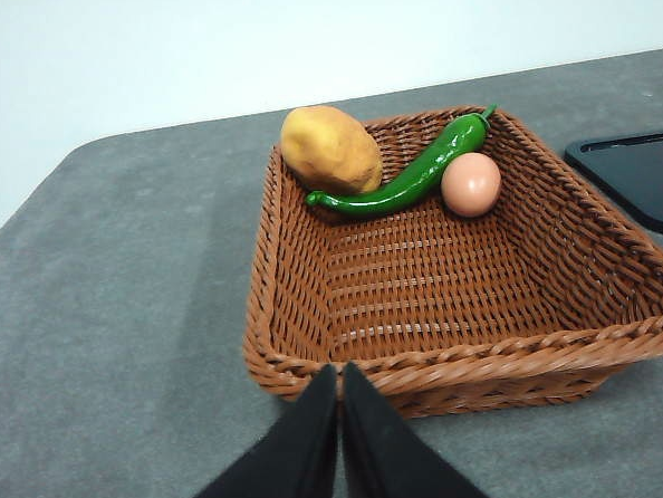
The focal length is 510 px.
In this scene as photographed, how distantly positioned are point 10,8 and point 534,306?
66.3cm

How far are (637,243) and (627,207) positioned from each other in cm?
16.1

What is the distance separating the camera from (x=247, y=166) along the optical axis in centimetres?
54.7

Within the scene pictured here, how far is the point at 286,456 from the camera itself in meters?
0.081

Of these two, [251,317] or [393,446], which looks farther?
[251,317]

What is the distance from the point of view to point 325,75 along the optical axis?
0.682 m

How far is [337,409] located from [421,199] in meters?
0.300

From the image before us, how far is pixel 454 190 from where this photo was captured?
365 mm

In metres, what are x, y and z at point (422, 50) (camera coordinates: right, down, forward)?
(0.121, -0.264, 0.680)

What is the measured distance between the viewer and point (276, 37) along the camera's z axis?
65.2cm

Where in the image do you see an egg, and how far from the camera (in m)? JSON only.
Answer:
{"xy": [470, 182], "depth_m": 0.360}

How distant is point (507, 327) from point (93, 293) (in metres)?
0.290

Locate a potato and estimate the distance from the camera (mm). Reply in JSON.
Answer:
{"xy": [332, 149], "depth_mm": 358}

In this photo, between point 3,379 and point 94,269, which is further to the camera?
point 94,269

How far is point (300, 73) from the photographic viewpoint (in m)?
0.678

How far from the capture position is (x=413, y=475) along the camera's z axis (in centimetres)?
7.5

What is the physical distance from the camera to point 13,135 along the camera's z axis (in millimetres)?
676

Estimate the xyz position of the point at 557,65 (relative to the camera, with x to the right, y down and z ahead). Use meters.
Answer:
(0.317, -0.258, 0.714)

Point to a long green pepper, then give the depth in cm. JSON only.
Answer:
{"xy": [404, 184], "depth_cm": 39.2}
